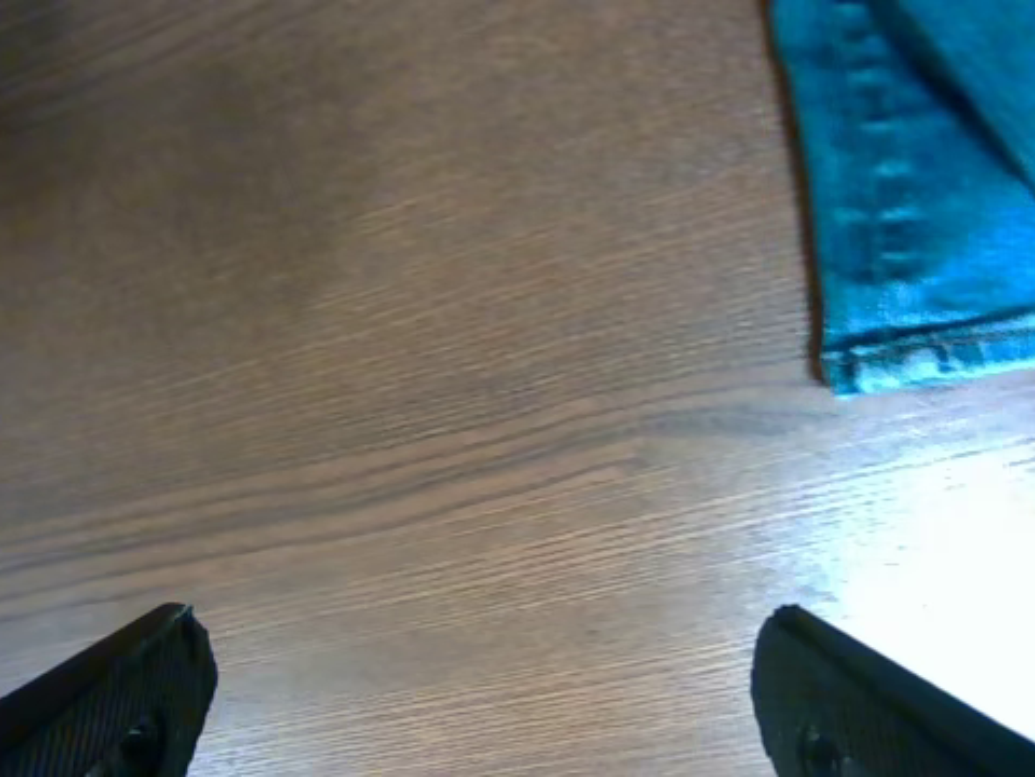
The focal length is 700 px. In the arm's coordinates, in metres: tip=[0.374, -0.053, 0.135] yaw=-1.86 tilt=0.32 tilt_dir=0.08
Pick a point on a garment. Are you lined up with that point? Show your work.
Garment: at (986, 108)
Going straight down, the gripper lands at: (531, 435)
Gap right in the image: about 0.121 m
Gap up in the image: about 0.098 m
Image right, in the arm's axes = (cos(yaw), sin(yaw)) = (cos(-1.86), sin(-1.86)) = (-0.285, -0.958)
Image up, in the arm's axes = (-sin(yaw), cos(yaw)) = (0.958, -0.285)
Move = gap right * image right + gap up * image up = 0.121 * (-0.285, -0.958) + 0.098 * (0.958, -0.285) = (0.059, -0.144) m
Target = tip + move = (0.374, -0.053) + (0.059, -0.144) = (0.433, -0.197) m
Distance to move = sqrt(0.059^2 + (-0.144)^2) = 0.156 m
Lined up (within 0.02 m)? 0.156 >= 0.02, so no
